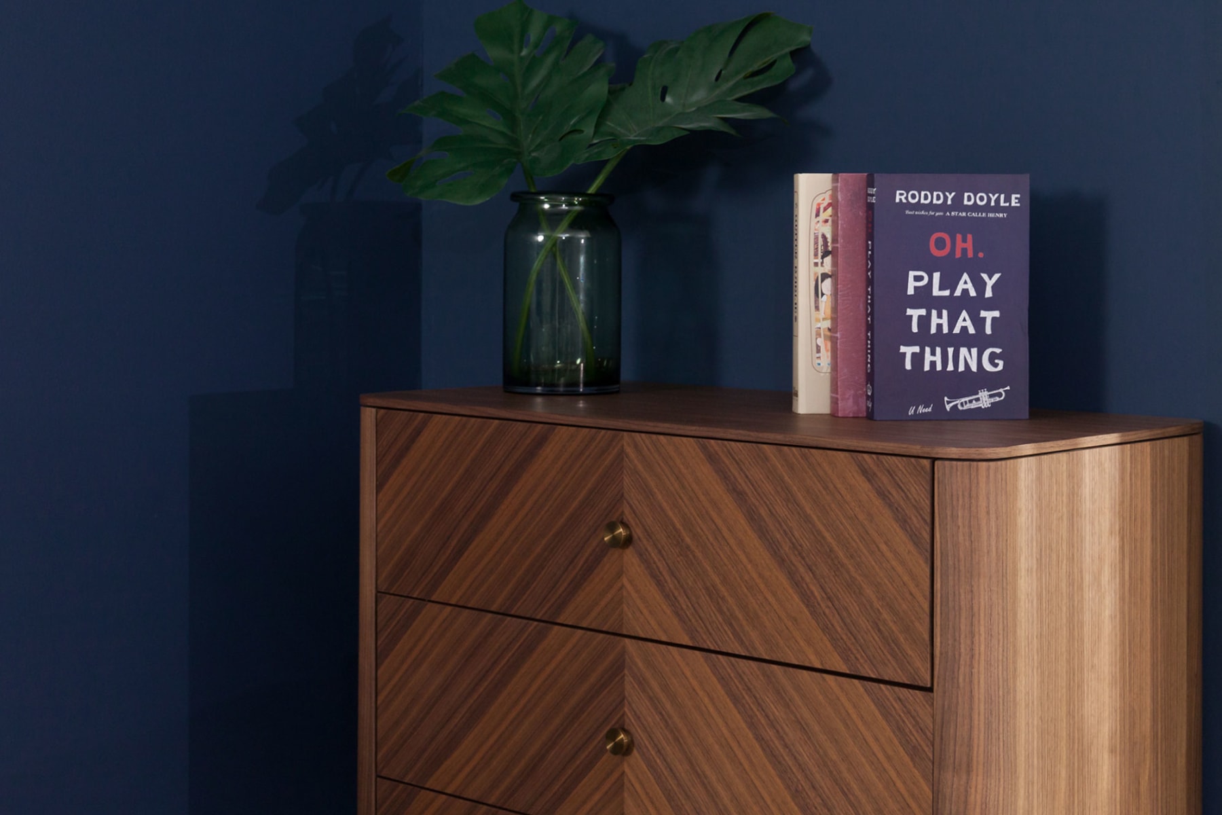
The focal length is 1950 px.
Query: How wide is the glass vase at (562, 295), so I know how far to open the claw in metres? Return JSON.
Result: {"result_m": 0.11}
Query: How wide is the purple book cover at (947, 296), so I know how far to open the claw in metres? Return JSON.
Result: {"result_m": 0.13}
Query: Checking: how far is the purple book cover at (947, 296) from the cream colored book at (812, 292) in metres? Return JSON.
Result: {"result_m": 0.13}
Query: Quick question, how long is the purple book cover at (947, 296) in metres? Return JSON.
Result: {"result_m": 0.21}
